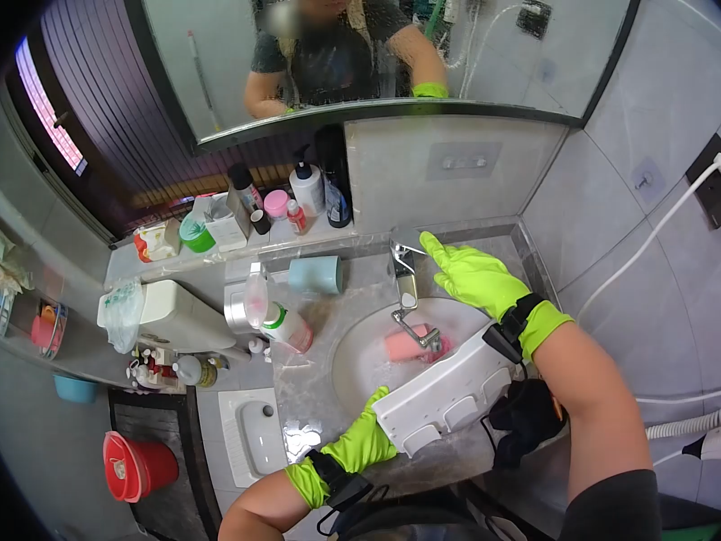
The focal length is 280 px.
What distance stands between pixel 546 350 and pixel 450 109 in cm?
39.6

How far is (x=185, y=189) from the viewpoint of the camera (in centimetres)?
54.5

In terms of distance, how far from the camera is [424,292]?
23.80 inches

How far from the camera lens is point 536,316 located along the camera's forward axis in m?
0.288

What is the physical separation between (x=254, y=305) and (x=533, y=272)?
580 millimetres

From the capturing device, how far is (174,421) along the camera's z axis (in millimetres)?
1112

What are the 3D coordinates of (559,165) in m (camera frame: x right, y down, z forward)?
(0.381, -0.205, 0.404)

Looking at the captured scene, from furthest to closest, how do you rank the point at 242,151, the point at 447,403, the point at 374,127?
the point at 242,151
the point at 447,403
the point at 374,127

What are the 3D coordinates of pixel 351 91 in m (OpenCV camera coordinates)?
(-0.040, -0.556, 0.735)

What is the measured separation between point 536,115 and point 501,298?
28.3 centimetres

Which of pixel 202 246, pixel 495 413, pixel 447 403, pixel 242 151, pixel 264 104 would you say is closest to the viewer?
pixel 447 403

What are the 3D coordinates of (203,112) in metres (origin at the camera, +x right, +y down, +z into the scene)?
(-0.893, -0.865, 1.177)

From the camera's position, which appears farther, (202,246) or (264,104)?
(264,104)

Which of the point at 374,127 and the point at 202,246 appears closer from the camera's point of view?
the point at 374,127

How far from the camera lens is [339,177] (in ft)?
1.718

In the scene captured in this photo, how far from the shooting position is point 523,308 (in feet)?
0.990

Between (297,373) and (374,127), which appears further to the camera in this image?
(297,373)

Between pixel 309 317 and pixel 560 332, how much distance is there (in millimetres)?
461

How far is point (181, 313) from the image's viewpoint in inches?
23.56

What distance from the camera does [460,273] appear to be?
0.386 m

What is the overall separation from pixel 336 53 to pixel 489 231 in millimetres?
637

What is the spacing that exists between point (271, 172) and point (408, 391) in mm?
512

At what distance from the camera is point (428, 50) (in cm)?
50.6
